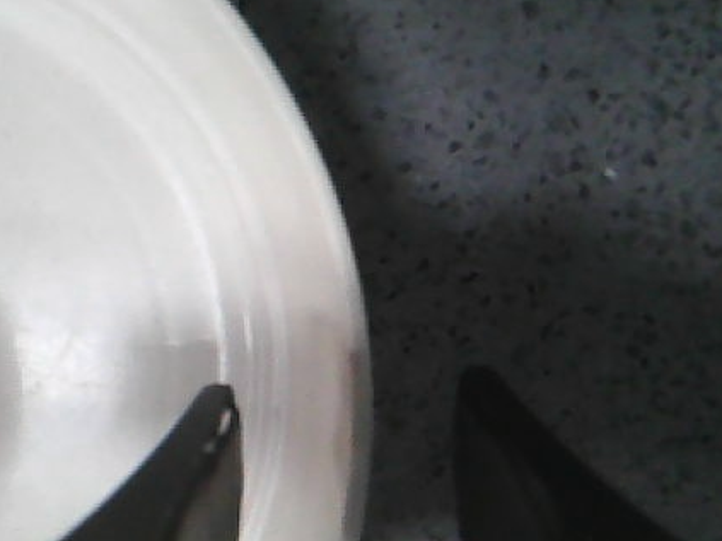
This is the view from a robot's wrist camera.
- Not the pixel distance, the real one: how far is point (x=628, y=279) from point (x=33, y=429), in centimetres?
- 11.6 cm
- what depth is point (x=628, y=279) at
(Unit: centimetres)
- 15.5 cm
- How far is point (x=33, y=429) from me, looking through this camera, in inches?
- 6.5 in
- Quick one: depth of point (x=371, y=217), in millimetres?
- 158 mm
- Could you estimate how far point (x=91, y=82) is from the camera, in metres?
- 0.154 m
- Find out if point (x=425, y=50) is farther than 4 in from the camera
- yes
